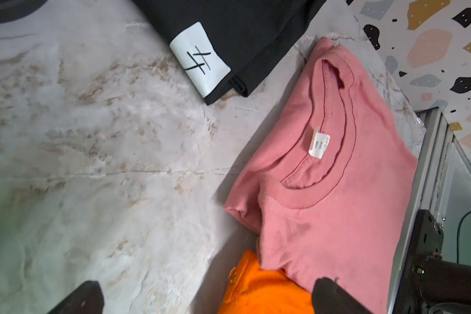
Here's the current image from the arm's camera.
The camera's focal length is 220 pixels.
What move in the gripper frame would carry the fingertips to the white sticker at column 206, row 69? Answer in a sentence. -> It's 0.002 m left, 0.073 m up and 0.145 m forward in the gripper's frame.
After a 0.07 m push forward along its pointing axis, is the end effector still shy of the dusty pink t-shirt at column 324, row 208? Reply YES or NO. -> YES
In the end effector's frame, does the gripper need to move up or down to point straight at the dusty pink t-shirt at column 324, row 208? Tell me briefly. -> Move down.
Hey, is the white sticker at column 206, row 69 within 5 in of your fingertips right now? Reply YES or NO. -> NO
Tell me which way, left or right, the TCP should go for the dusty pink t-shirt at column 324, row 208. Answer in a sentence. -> For alignment with the dusty pink t-shirt at column 324, row 208, the direction of travel is right.
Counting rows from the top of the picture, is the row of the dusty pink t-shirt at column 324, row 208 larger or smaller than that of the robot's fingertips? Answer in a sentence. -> The row number is smaller for the dusty pink t-shirt at column 324, row 208.
